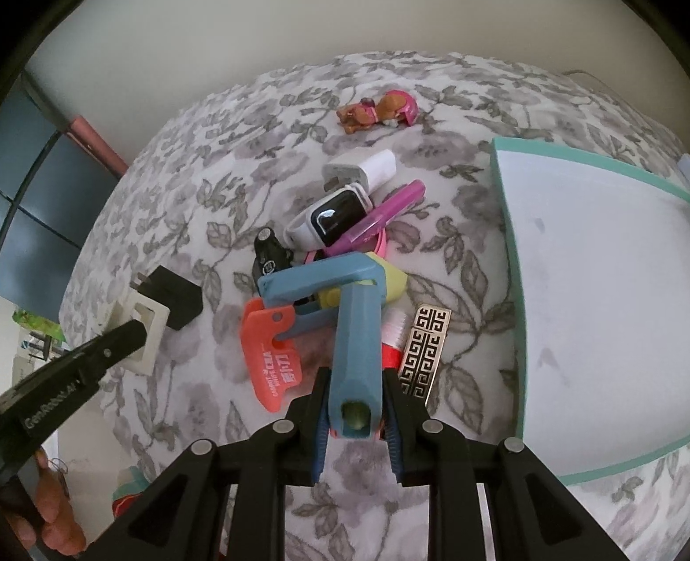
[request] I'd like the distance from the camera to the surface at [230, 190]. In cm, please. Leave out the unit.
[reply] 27.7
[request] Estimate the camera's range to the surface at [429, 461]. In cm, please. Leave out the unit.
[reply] 6.1
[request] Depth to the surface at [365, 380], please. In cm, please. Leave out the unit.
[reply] 8.7
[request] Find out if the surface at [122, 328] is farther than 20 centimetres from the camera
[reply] No.
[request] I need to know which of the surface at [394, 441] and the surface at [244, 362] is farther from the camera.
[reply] surface at [244, 362]
